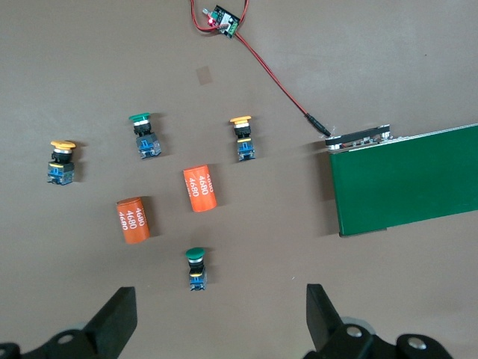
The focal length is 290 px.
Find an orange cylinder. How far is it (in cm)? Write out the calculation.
Location: (202, 194)
Endpoints: (194, 166), (205, 210)
Apparent span = √((205 - 194)² + (210 - 166)²) = 45 px
Physical span ≈ 8.2 cm
Distance from the camera = focal length × physical span / apparent span = 290 × 8.2 / 45 = 52.8 cm
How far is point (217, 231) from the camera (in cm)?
58.5
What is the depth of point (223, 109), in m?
0.54
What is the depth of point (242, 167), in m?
0.56
